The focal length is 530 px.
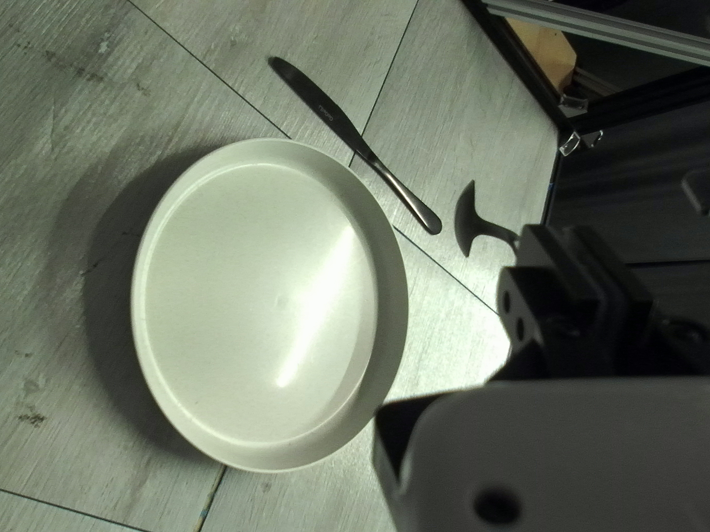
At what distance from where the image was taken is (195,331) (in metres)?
0.382

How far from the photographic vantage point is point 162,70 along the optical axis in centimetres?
38.8

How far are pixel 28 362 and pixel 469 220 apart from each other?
46.1 centimetres

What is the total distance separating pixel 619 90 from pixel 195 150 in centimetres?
63.8

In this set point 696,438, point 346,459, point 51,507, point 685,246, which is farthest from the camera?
point 685,246

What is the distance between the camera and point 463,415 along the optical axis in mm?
77

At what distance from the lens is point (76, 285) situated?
0.335 metres

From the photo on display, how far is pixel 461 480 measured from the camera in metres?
0.069

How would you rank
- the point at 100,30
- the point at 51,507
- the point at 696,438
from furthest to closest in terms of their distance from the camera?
1. the point at 100,30
2. the point at 51,507
3. the point at 696,438

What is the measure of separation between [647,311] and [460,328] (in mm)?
478

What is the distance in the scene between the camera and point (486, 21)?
2.153 ft

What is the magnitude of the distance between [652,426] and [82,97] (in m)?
0.378

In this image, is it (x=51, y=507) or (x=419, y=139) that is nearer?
(x=51, y=507)

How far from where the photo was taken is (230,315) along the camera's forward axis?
1.319ft

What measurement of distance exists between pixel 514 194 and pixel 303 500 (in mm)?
456

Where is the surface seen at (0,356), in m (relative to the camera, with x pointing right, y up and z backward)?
(-0.206, -0.053, -0.304)

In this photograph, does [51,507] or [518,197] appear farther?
[518,197]

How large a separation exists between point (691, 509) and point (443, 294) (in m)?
0.515

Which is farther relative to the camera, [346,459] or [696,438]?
[346,459]

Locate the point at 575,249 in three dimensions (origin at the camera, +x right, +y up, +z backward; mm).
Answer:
(57, 4, -139)

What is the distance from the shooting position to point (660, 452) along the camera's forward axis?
0.071 metres

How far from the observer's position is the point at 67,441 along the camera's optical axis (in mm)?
323

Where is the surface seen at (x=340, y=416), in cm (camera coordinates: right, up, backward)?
(-1.3, -13.0, -45.6)
